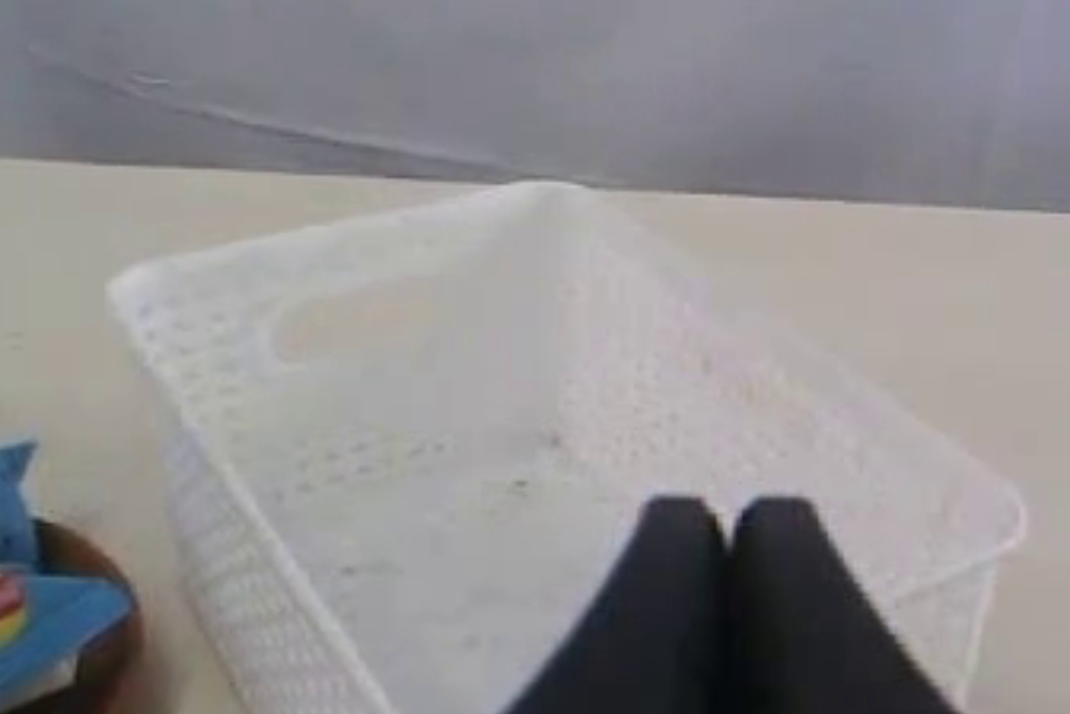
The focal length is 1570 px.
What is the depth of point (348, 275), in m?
0.47
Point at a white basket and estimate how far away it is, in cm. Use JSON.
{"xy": [431, 403], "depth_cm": 49.9}
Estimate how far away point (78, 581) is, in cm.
39.2
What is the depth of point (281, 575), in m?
0.33
